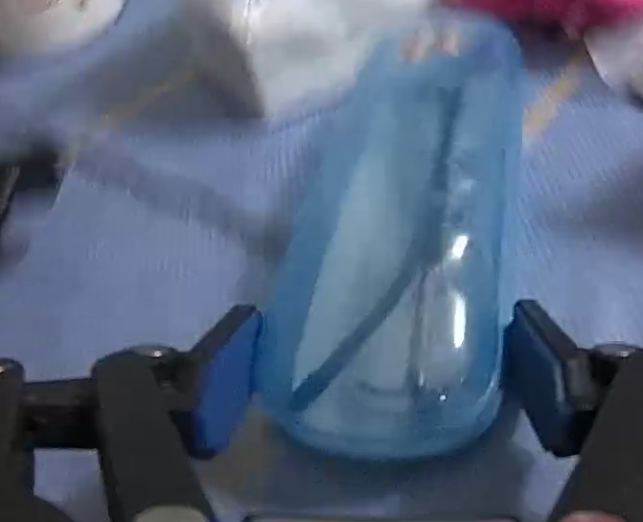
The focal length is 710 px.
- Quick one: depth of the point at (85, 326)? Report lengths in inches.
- 8.2in.
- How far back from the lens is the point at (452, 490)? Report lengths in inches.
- 5.5in.
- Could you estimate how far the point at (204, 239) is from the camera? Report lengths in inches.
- 8.8in.
